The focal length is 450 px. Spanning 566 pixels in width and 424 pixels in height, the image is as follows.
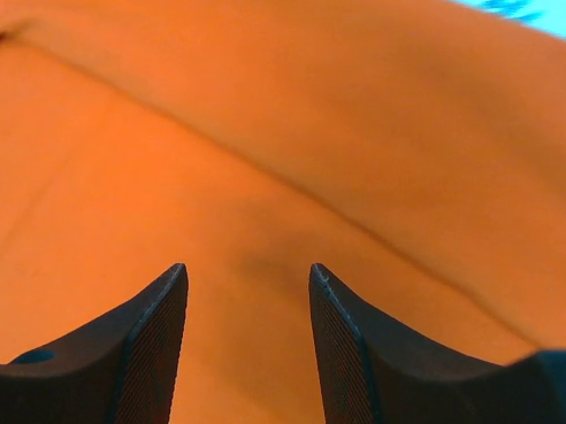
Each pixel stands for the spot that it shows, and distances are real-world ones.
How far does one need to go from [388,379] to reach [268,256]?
13.4cm

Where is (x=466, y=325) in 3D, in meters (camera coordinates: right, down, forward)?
(0.069, 0.043, 0.174)

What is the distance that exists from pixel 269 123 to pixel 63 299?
15.1 centimetres

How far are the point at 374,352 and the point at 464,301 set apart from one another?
0.355 ft

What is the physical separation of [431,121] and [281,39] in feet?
0.218

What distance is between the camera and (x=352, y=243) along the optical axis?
0.183 m

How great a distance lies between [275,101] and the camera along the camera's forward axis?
182 millimetres

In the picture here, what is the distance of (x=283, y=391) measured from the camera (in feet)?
0.660

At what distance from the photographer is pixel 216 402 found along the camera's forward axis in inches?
8.43

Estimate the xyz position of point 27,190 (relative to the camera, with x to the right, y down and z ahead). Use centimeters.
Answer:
(-13.9, -1.2, 23.4)

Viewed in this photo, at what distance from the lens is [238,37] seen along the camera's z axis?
185 millimetres

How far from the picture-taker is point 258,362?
0.204 meters

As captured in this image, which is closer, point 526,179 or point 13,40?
point 526,179

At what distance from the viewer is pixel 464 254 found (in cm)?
16.8

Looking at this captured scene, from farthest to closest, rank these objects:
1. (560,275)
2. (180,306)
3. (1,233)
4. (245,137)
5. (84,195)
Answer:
(1,233) > (84,195) > (245,137) > (560,275) > (180,306)

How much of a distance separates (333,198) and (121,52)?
4.57 inches

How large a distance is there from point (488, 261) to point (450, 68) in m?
0.070

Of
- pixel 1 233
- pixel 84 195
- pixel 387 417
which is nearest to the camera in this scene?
pixel 387 417

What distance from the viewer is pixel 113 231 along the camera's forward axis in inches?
8.66

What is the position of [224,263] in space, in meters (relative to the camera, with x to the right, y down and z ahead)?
(-0.026, 0.023, 0.203)

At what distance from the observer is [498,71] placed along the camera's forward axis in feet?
0.523

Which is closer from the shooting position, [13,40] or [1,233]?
[13,40]

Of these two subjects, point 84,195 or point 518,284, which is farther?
point 84,195
